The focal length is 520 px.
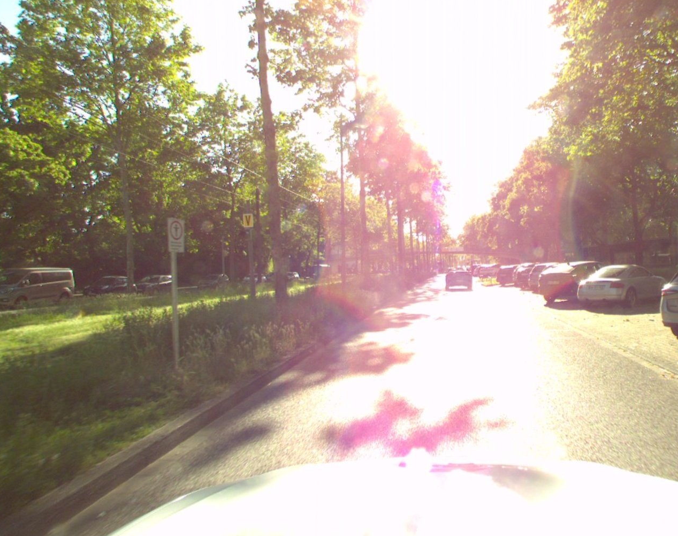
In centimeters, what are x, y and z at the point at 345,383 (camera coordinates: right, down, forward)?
(15, 154, 715)

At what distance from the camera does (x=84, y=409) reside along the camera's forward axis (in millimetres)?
5607

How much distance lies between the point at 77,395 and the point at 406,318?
10.7m

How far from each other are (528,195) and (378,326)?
29082mm

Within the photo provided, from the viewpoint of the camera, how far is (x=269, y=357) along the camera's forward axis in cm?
807

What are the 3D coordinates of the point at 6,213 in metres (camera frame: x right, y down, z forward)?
(-16.65, -2.82, 30.44)

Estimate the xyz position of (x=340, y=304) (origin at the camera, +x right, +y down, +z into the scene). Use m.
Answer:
(0.17, 1.00, 14.72)

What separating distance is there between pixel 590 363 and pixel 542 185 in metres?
28.5

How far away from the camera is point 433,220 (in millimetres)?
70395

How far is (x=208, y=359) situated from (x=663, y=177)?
3045 cm

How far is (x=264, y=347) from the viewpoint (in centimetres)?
803

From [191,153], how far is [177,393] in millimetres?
31544

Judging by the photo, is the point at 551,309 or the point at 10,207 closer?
the point at 551,309

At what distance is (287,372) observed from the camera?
26.3 feet

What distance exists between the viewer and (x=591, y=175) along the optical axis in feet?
84.0

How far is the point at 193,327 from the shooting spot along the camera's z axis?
890 centimetres

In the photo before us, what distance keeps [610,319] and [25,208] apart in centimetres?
3280

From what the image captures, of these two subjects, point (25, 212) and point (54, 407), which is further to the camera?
point (25, 212)

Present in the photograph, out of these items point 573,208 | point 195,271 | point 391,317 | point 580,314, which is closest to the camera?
point 580,314

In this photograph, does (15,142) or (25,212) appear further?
(25,212)

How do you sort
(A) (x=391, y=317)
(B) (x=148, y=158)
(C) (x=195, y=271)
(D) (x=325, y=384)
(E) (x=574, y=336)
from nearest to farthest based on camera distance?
(D) (x=325, y=384)
(E) (x=574, y=336)
(A) (x=391, y=317)
(B) (x=148, y=158)
(C) (x=195, y=271)

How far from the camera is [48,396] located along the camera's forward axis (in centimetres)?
572

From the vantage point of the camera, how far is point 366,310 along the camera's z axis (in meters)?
16.5
